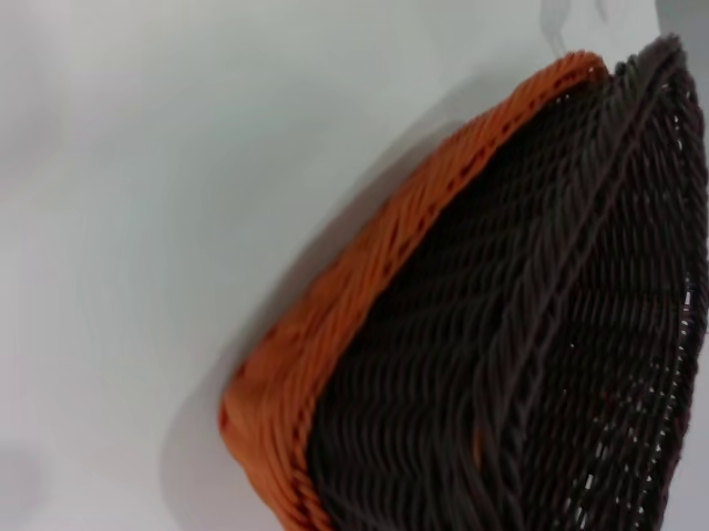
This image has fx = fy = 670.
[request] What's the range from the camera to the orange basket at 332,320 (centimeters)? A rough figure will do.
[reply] approximately 26 centimeters
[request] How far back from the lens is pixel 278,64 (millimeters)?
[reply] approximately 317 millimeters
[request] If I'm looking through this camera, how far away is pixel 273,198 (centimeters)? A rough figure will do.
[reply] approximately 32 centimeters
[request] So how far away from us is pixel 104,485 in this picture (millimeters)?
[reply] approximately 269 millimeters
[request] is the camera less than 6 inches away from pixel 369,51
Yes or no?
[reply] no
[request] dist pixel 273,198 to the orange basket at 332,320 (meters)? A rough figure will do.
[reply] approximately 0.09 meters
